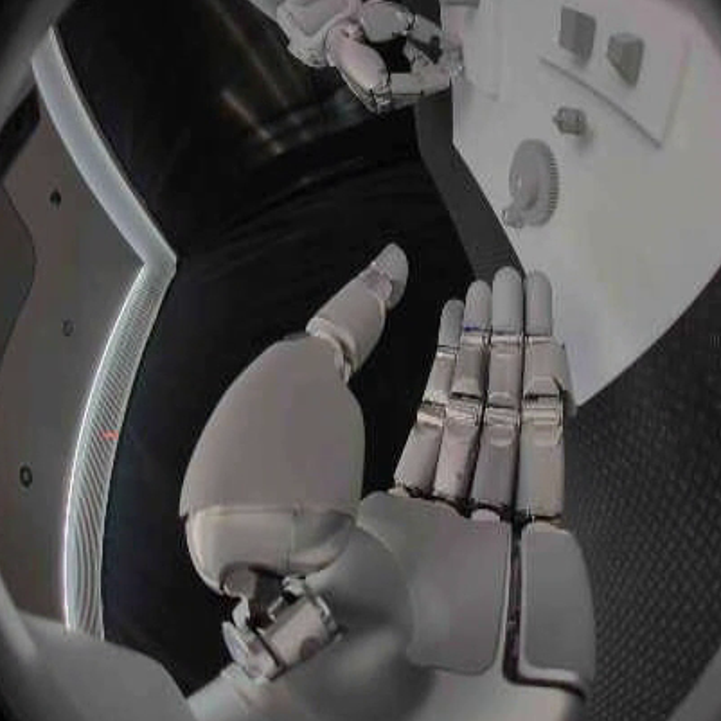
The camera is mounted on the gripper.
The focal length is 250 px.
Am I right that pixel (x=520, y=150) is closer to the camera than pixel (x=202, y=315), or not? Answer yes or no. yes
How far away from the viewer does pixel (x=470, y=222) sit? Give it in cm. roughly 36.9 centimeters
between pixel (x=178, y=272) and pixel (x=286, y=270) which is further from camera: pixel (x=178, y=272)
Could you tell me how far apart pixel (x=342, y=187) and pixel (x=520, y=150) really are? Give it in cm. roughly 132.2 centimeters
